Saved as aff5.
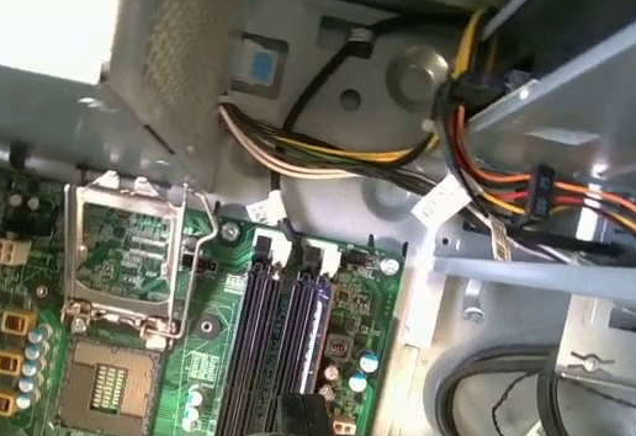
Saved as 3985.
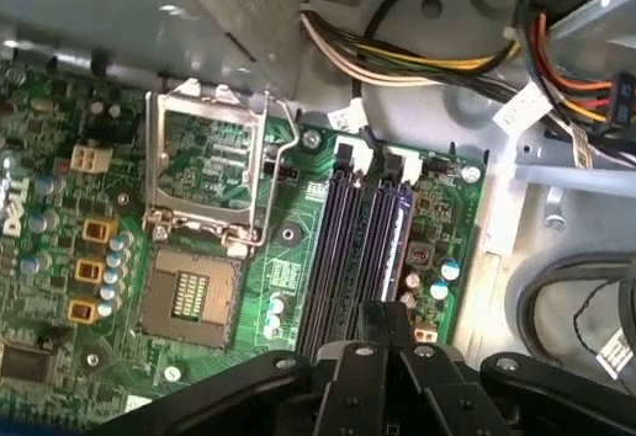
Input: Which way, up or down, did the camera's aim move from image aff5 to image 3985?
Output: down
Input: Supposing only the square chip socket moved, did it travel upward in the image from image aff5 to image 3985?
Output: yes
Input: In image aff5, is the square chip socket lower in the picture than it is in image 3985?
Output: yes
